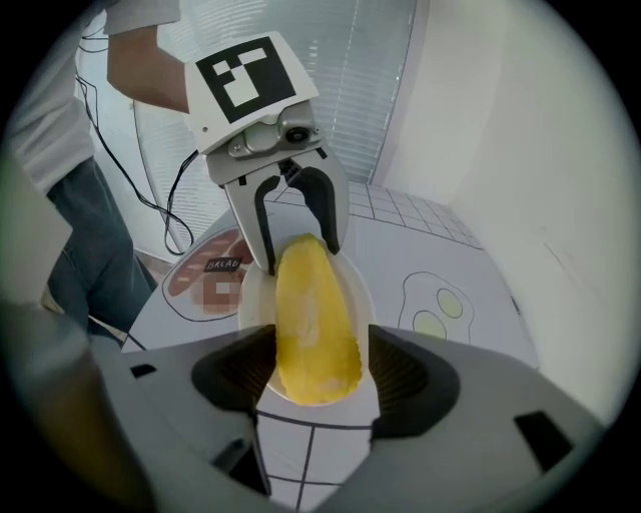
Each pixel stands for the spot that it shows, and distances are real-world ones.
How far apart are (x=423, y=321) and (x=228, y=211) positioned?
0.332 metres

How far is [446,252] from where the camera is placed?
237 millimetres

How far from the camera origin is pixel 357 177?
45.2 cm

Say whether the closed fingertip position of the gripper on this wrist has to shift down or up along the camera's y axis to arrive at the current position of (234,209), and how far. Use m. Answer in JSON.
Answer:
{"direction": "up", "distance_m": 0.091}

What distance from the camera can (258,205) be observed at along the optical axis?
0.413 feet

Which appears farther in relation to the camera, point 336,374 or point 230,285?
point 230,285

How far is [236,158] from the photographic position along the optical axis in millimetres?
101

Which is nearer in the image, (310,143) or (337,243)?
(310,143)

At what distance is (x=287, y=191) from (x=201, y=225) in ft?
2.087

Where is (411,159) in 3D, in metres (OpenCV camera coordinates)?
(0.265, -0.278, 0.363)

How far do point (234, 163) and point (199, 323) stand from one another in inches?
5.89

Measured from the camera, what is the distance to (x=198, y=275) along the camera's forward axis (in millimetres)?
145

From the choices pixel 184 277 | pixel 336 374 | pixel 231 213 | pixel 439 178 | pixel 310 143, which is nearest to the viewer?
pixel 336 374

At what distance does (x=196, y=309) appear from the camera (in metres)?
0.125

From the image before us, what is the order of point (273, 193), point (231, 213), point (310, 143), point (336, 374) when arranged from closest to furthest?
1. point (336, 374)
2. point (310, 143)
3. point (231, 213)
4. point (273, 193)

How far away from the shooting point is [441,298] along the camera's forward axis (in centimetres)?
16.7

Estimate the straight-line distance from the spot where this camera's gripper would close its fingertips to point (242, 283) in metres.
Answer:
0.091

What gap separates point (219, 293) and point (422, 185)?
570mm

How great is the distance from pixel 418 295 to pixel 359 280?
0.086m

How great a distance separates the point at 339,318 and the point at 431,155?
1.710 ft

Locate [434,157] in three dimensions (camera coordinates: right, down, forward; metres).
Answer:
(0.337, -0.288, 0.342)

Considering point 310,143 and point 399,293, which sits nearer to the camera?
point 310,143

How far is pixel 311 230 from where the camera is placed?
23.1cm

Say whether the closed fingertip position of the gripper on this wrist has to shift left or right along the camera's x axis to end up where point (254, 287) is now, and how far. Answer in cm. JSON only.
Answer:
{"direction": "left", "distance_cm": 6.1}

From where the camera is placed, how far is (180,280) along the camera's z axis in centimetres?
13.6

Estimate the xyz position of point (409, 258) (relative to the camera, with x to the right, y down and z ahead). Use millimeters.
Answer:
(137, 5, 215)

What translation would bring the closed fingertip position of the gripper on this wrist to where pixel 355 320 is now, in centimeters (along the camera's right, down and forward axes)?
(3.8, 0.7, 2.3)
